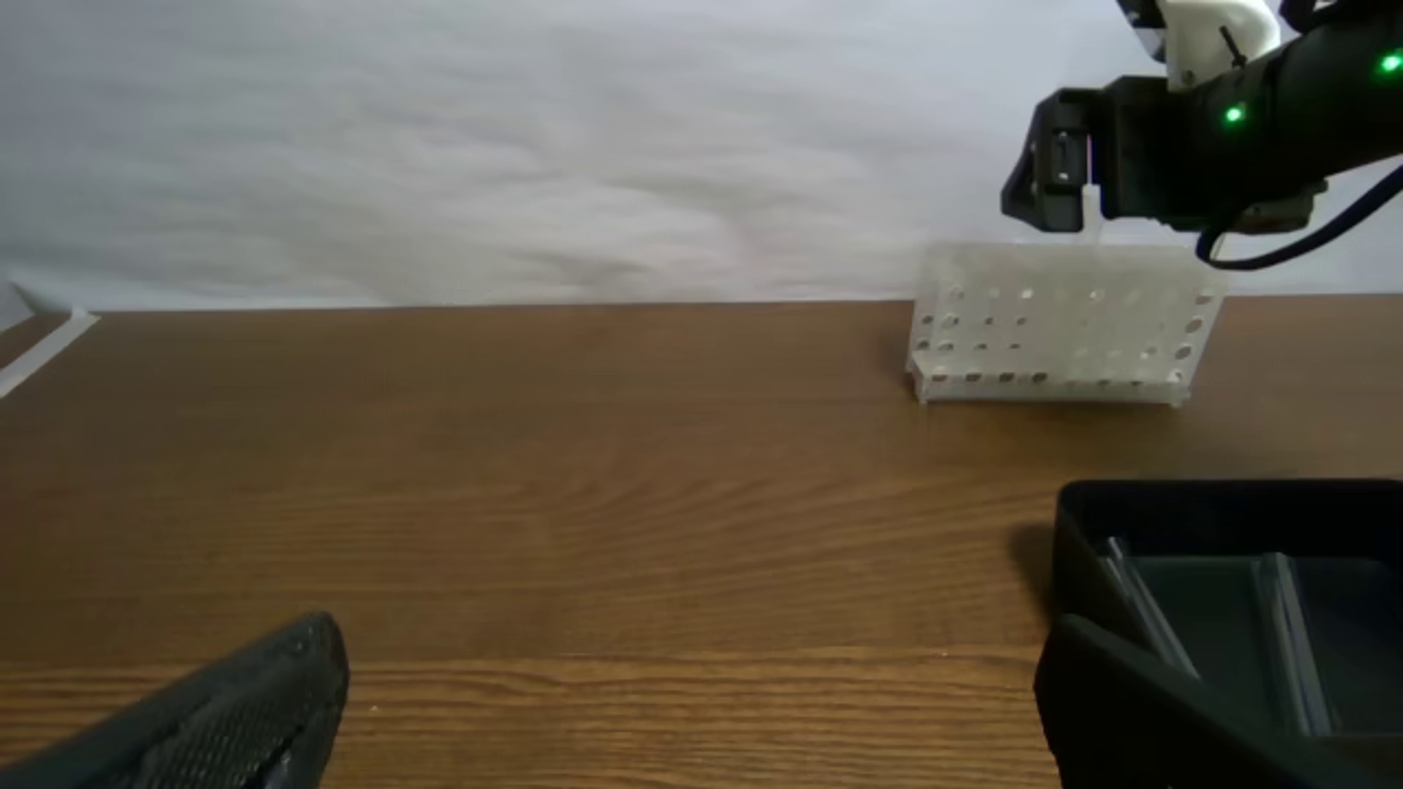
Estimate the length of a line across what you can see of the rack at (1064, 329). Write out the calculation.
True span ≈ 18.5 cm
Opposite edges: (913, 320), (1214, 325)
Apparent span = √((1214 - 913)² + (325 - 320)²) = 301 px
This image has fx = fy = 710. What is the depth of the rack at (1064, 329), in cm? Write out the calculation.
Depth = focal length · true span / apparent span = 710 · 18.5 / 301 = 43.6 cm
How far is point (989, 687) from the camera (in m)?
0.289
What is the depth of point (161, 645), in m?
0.313
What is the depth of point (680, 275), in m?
0.626
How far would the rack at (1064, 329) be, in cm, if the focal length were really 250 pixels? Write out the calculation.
Depth = focal length · true span / apparent span = 250 · 18.5 / 301 = 15.4 cm
